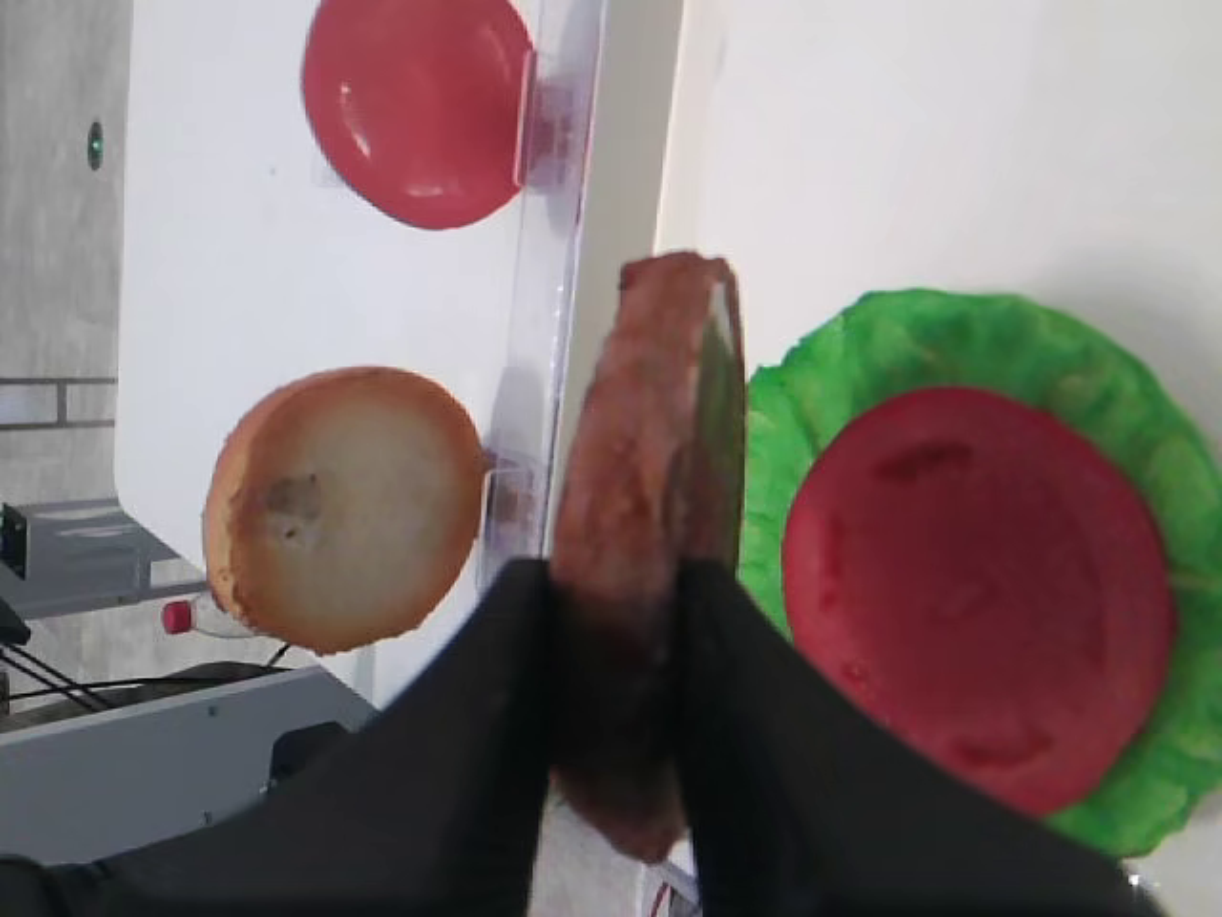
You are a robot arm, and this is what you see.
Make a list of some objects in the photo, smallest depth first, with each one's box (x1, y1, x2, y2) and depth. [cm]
- red toy tomato slice: [783, 388, 1176, 816]; 18.5 cm
- green toy lettuce: [739, 290, 1222, 856]; 20.5 cm
- red toy tomato slice: [302, 0, 531, 229]; 26.8 cm
- clear plastic holder: [477, 0, 607, 590]; 28.3 cm

